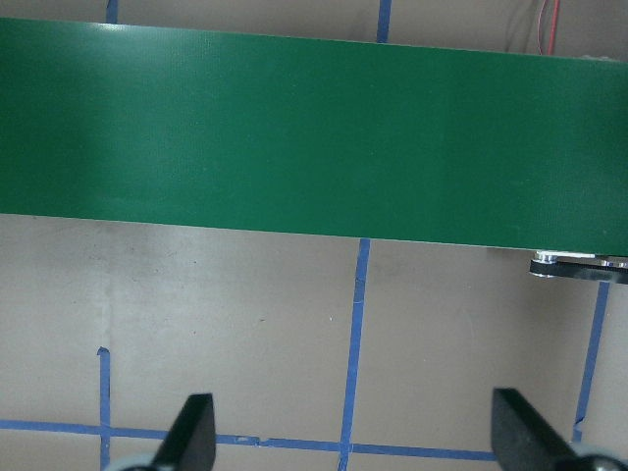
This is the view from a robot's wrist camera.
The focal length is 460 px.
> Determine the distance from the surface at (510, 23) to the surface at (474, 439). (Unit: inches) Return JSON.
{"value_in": 15.8}
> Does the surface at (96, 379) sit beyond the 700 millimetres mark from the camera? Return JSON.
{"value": false}
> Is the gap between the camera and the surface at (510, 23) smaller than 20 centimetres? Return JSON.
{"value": false}
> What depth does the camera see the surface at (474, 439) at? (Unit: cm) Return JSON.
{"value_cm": 46.3}
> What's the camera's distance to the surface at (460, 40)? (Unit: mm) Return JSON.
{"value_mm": 402}
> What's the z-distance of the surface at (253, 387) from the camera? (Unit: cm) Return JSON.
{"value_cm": 45.3}
